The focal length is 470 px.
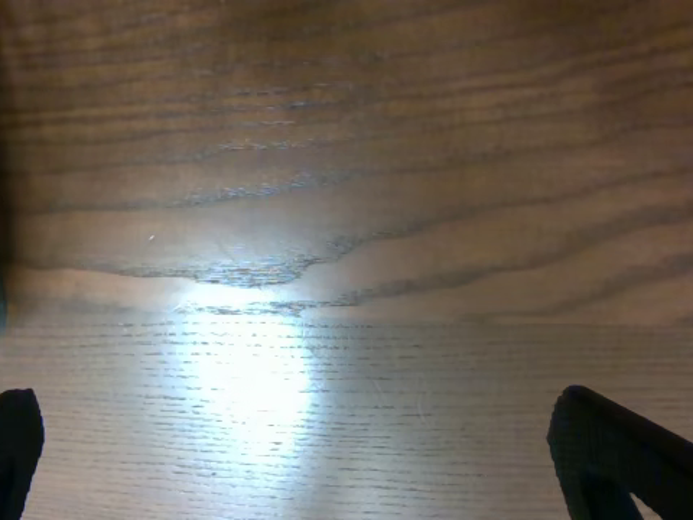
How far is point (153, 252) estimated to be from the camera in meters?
0.193

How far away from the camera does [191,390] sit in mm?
216

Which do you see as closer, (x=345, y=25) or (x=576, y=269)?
(x=345, y=25)

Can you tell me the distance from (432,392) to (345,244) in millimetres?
76

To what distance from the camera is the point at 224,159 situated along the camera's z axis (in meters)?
0.179

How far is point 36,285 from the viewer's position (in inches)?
7.96

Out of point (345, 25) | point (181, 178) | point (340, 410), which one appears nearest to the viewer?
point (345, 25)

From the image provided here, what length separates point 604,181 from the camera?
0.175 m

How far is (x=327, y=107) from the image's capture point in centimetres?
17.1

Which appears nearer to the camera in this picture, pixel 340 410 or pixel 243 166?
pixel 243 166

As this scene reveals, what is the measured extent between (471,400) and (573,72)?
13.3 cm

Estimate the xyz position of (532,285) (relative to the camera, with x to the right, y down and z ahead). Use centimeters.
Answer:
(7.1, 1.0, 18.9)

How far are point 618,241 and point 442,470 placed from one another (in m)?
0.124

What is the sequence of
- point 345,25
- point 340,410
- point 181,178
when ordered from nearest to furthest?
point 345,25 → point 181,178 → point 340,410

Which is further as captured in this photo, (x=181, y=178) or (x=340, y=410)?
(x=340, y=410)

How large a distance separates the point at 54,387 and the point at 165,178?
128 mm

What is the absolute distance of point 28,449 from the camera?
0.083 meters

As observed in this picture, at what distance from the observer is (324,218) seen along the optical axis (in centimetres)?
18.5

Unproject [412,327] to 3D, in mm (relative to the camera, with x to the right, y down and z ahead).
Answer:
(26, 28, 198)

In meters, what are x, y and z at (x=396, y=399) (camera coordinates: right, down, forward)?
(0.021, 0.061, 0.210)

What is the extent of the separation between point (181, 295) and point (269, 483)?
0.348ft

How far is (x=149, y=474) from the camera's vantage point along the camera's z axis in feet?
0.769

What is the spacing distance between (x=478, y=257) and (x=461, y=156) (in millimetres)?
40
